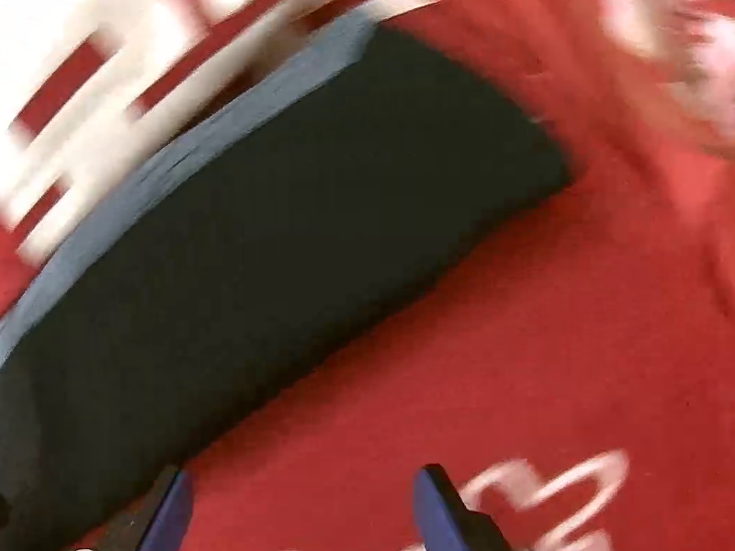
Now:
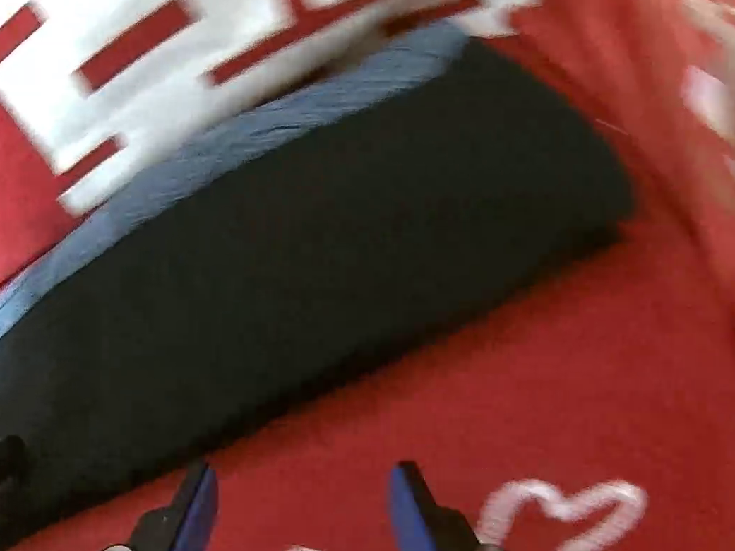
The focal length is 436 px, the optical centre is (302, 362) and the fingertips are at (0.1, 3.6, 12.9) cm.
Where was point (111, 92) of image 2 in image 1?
[48, 138]
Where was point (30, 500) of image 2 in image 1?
[27, 538]
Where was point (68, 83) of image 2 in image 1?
[6, 137]
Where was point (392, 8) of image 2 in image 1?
[303, 0]
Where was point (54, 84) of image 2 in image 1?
out of view
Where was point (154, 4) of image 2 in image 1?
[71, 45]
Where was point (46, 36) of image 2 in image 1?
out of view
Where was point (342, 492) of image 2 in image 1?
[316, 492]
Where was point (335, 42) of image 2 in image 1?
[252, 46]
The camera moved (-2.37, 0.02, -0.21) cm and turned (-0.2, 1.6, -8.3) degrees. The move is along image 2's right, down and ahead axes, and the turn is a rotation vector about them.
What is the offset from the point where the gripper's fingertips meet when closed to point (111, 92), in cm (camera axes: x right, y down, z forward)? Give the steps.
Same point in image 1: (48, 138)
Lens distortion: too large to triangulate
Depth by eye ≈ 19.3 cm
Right of the camera ≈ -10.7 cm
Down from the camera ≈ -15.2 cm
Offset = (right, down, depth) - fingertips = (-10.7, -15.2, 19.3) - (0.1, 3.6, 12.9) = (-10.8, -18.8, 6.4) cm
Between the fingers? no
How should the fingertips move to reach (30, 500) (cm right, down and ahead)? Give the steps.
Same point in image 1: (27, 538)
Lens distortion: too large to triangulate
Depth by eye ≈ 22.0 cm
Right of the camera ≈ -16.8 cm
Down from the camera ≈ 8.5 cm
Offset = (right, down, depth) - fingertips = (-16.8, 8.5, 22.0) - (0.1, 3.6, 12.9) = (-16.9, 4.9, 9.1) cm
Between the fingers? no
